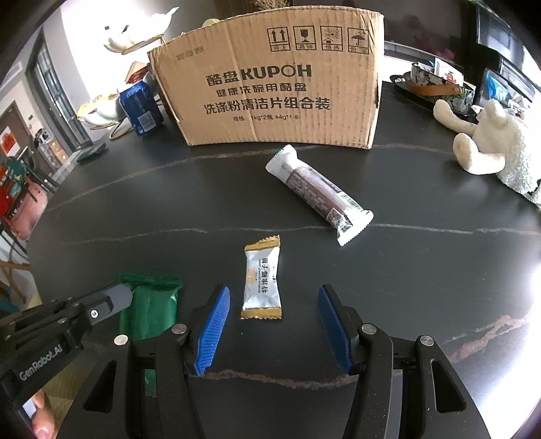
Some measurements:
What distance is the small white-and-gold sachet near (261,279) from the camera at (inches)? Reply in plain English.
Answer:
The z-distance from the camera to the small white-and-gold sachet near (261,279) is 5 inches.
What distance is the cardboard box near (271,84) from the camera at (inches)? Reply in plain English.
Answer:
The z-distance from the camera to the cardboard box near (271,84) is 6 inches.
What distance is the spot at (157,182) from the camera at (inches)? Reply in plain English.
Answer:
The z-distance from the camera to the spot at (157,182) is 9 inches.
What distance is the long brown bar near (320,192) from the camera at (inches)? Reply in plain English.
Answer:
The z-distance from the camera to the long brown bar near (320,192) is 6 inches.
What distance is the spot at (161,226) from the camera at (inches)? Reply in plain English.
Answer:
The z-distance from the camera to the spot at (161,226) is 7 inches.
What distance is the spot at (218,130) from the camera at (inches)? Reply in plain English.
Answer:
The z-distance from the camera to the spot at (218,130) is 9 inches.
